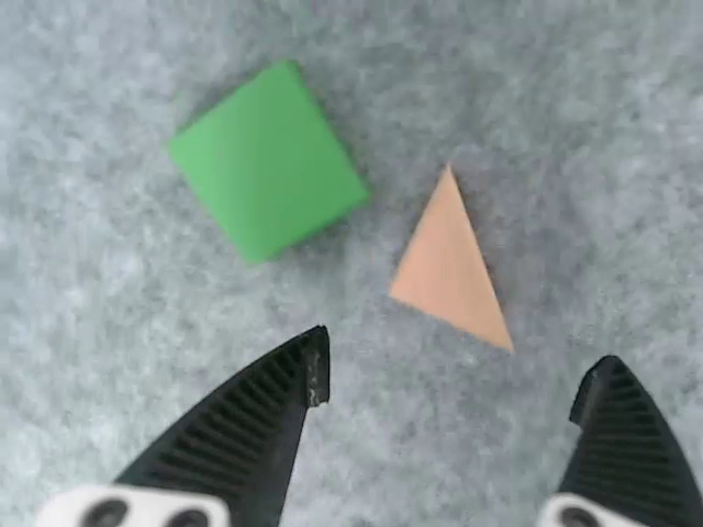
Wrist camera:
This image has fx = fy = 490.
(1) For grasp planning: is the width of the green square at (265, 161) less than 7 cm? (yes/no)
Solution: Yes
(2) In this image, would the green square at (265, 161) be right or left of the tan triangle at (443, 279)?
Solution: left
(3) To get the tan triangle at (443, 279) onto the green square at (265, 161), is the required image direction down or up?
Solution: up
